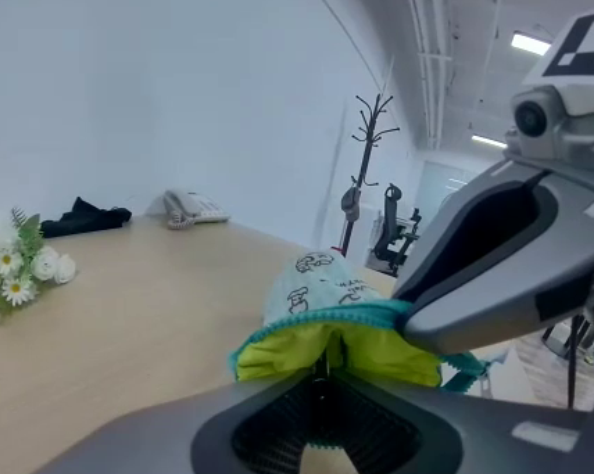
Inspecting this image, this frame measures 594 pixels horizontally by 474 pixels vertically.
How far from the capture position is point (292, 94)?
1093 millimetres

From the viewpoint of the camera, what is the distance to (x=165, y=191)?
69.9 centimetres

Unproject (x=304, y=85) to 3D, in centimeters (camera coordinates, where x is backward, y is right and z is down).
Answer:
(-113.9, 2.3, -90.5)

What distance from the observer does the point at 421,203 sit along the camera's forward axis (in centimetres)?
398.2

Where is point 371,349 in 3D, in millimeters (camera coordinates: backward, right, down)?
(-93, 38, 58)

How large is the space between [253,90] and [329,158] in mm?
825

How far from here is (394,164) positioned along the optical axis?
9.647ft

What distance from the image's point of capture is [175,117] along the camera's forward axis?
668mm

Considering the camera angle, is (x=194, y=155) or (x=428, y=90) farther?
(x=428, y=90)

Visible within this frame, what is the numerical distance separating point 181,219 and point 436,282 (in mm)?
645

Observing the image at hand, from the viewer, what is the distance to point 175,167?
72.4cm

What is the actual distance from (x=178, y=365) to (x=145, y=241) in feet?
1.229

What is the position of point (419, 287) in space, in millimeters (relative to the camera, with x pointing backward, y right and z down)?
(-82, 55, 22)

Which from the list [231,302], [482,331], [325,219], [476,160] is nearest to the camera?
[482,331]

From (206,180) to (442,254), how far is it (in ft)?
2.991

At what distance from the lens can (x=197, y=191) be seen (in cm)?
82.4

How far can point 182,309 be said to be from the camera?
0.730 ft

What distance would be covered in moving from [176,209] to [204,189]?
10.05 inches

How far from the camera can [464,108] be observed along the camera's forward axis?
3128 millimetres

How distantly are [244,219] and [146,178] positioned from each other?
1.650 ft

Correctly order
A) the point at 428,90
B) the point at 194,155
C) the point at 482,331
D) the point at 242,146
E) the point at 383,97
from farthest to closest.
the point at 428,90 > the point at 383,97 > the point at 242,146 > the point at 194,155 > the point at 482,331

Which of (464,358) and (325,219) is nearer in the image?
(464,358)

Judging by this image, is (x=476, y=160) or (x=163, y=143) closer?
(x=163, y=143)
